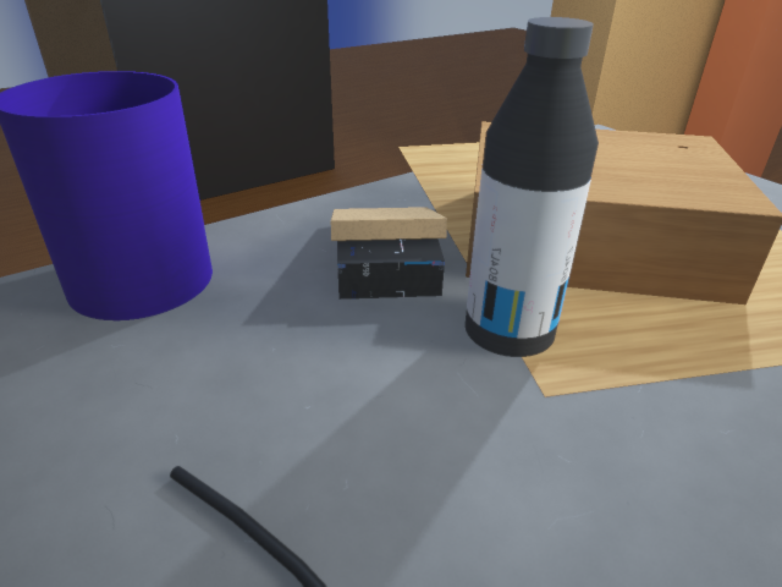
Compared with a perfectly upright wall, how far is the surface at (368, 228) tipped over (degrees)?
21°

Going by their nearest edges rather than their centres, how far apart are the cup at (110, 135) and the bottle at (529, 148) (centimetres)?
18 cm

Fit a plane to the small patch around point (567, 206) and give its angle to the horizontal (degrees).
90°

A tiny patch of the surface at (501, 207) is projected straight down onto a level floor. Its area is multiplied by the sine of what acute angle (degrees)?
0°

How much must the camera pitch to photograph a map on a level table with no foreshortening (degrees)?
56°

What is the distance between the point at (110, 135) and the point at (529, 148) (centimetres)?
22 cm

